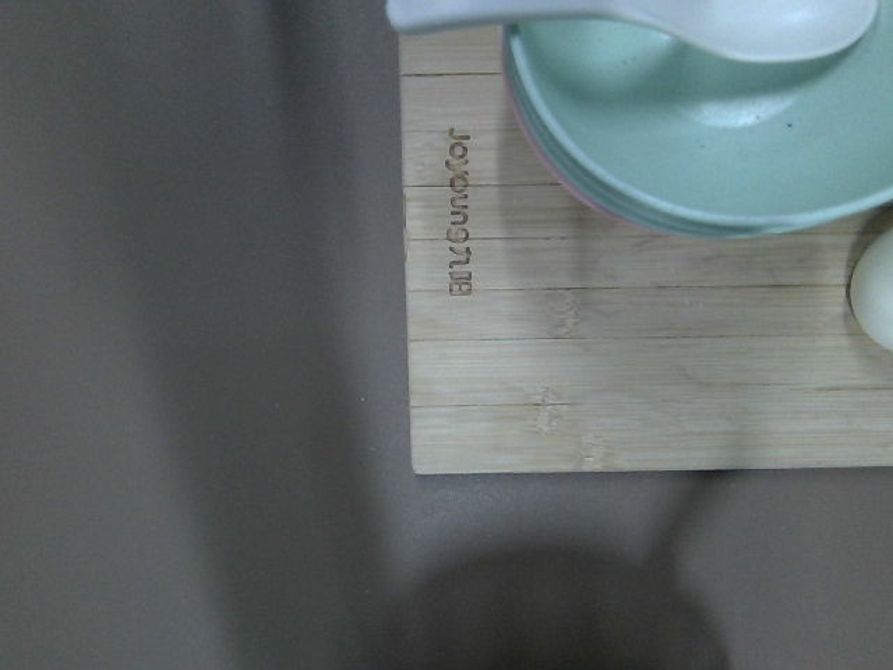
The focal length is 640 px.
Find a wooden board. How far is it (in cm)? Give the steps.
Position in the image: (603, 342)
Endpoints: (406, 252), (865, 244)
Size in pixels = √((865 - 406)² + (252 - 244)²) = 459 px
Physical size ≈ 20.1 cm
Depth = focal length · physical size / size in pixels = 640 · 20.1 / 459 = 28.0 cm
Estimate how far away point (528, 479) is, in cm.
31.8
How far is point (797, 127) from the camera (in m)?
0.20
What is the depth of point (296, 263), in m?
0.30
